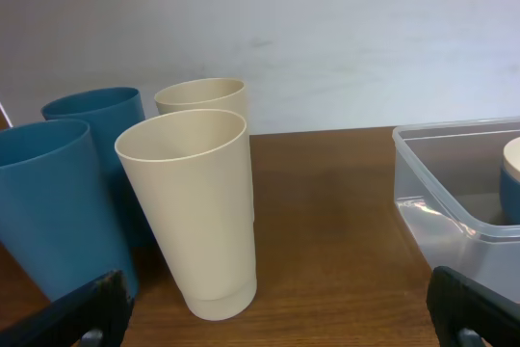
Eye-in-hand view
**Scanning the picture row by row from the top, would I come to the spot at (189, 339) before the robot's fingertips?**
No.

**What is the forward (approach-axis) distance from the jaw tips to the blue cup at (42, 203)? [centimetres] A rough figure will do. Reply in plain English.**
Roughly 11 cm.

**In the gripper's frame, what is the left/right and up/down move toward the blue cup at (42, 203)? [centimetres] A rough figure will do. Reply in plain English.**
Shift 16 cm left and 4 cm down.

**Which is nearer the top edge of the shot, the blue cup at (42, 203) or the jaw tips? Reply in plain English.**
The blue cup at (42, 203) is closer to the top edge than the jaw tips.

